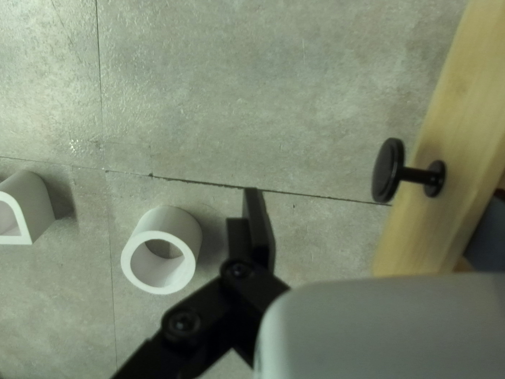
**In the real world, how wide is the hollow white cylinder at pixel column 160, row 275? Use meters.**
Roughly 0.057 meters.

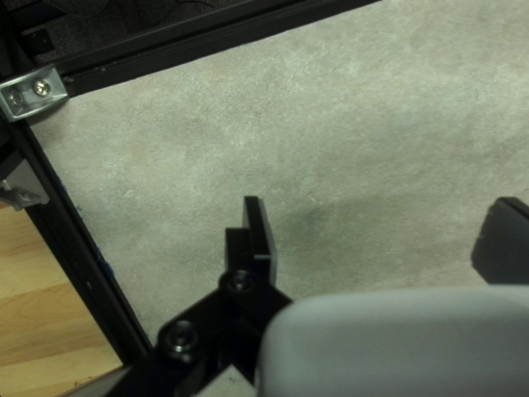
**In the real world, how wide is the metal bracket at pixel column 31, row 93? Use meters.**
Roughly 0.020 meters.

